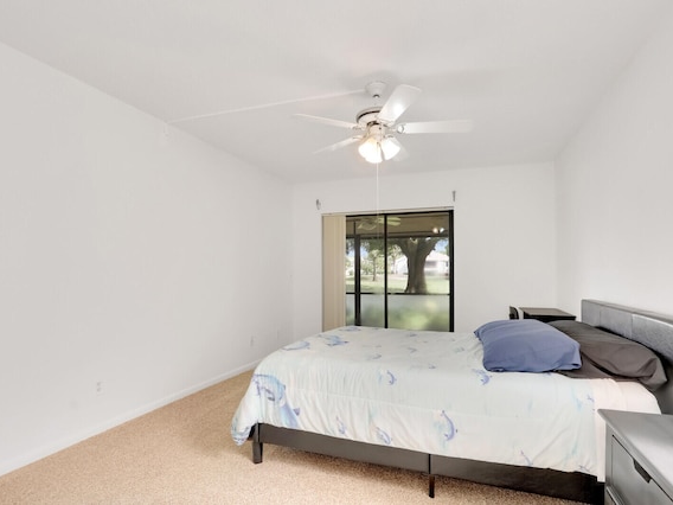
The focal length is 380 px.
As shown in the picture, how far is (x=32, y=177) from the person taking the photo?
8.08 feet

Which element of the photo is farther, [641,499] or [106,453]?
[106,453]

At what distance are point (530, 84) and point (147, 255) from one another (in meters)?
3.32

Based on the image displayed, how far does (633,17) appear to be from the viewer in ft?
6.51

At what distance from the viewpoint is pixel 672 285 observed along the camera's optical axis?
194cm

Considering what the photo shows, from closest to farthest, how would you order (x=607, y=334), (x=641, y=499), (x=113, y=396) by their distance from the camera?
(x=641, y=499)
(x=607, y=334)
(x=113, y=396)

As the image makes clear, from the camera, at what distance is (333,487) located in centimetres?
219

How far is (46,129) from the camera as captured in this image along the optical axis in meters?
2.55

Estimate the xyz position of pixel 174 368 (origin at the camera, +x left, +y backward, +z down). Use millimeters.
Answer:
(1521, -3577, 1086)

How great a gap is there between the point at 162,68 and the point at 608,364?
10.4 ft

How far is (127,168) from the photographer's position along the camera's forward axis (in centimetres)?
313

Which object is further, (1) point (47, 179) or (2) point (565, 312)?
(2) point (565, 312)

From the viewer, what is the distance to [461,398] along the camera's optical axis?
2.06 meters

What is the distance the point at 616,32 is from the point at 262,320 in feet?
14.2

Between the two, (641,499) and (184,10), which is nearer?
(641,499)

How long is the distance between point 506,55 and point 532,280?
3.17 metres

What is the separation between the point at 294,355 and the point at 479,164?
3.57m

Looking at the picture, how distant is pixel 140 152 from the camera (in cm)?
326

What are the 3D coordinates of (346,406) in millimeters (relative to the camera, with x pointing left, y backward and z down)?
(-59, -2260, 909)

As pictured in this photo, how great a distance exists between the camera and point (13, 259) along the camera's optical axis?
236cm

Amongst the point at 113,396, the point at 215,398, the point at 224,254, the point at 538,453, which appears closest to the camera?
the point at 538,453

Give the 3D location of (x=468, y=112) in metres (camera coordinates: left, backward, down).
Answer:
(-1.11, -3.21, -1.18)

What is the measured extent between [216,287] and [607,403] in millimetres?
3478
